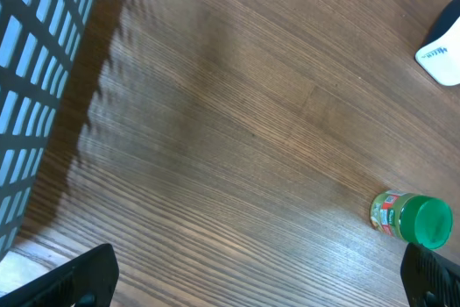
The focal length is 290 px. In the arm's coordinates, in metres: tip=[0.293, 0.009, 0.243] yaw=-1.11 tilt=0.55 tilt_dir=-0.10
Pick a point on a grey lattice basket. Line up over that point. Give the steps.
Grey lattice basket: at (31, 29)
Where the gripper would land: (192, 187)
Error right in the picture ~ -0.107 m
Error up in the picture ~ 0.109 m
Picture right, in the arm's axes = (cos(yaw), sin(yaw)) = (cos(-1.11), sin(-1.11)) = (0.445, -0.896)
Picture up, in the arm's axes = (-sin(yaw), cos(yaw)) = (0.896, 0.445)
Move = error right * picture right + error up * picture up = -0.107 * (0.445, -0.896) + 0.109 * (0.896, 0.445) = (0.050, 0.144) m
Target = tip + move = (0.293, 0.009) + (0.050, 0.144) = (0.343, 0.153) m
Distance to move = sqrt(0.050**2 + 0.144**2) = 0.152 m
Lined up already (within 0.02 m)? 0.152 >= 0.02, so no
